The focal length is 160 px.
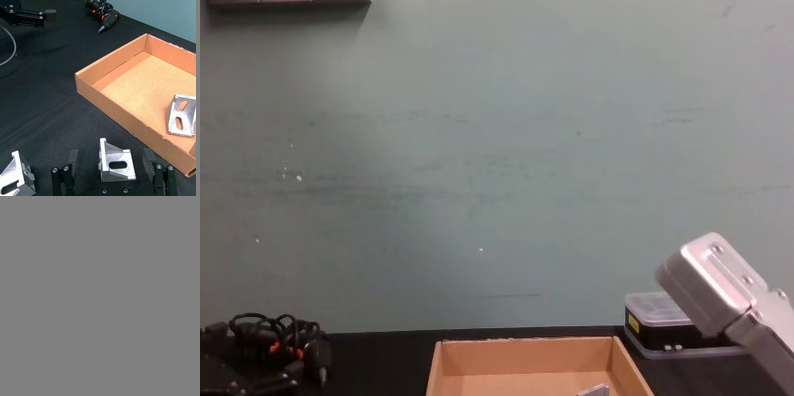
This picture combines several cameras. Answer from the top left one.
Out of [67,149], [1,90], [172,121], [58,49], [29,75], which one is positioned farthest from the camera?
[58,49]

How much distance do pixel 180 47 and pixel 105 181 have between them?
0.357 m

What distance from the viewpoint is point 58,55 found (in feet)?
1.144

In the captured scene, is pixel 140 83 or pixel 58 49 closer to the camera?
pixel 140 83

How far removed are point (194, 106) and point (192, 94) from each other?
0.070 m

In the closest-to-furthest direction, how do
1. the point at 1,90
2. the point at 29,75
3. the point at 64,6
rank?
the point at 1,90
the point at 29,75
the point at 64,6

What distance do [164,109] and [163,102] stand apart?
0.014 meters

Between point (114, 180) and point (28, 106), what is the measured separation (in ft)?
0.547

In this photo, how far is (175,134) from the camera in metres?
0.220

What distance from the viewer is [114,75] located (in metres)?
0.305

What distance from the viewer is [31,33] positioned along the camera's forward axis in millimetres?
411

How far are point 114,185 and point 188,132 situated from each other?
0.124 m

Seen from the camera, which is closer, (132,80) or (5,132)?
(5,132)

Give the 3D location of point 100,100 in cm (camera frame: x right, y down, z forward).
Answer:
(0.4, 0.4, 23.5)

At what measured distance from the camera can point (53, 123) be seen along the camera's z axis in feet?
0.765

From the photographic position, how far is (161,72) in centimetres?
31.6

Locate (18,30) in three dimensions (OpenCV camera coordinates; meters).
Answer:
(-0.207, -0.178, 0.419)

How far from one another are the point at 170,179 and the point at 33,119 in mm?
192

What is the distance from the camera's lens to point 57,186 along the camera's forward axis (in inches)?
4.78

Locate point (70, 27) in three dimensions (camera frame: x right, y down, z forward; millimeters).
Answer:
(-76, -196, 443)

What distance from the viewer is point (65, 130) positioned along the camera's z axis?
226mm

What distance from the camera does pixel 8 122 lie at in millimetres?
232

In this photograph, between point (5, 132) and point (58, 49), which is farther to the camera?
point (58, 49)
